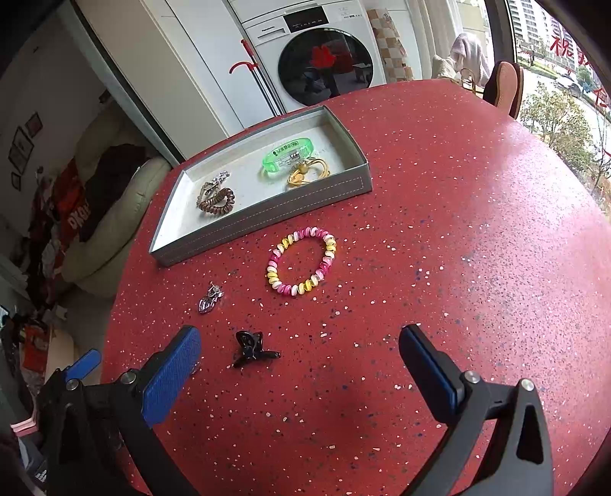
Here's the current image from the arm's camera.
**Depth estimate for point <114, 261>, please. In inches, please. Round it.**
37 in

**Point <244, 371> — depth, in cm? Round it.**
18 cm

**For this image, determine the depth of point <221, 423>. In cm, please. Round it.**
16 cm

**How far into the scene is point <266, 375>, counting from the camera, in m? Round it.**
0.17 m

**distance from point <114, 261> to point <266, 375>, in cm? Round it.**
122 cm

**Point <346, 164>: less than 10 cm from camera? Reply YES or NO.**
NO

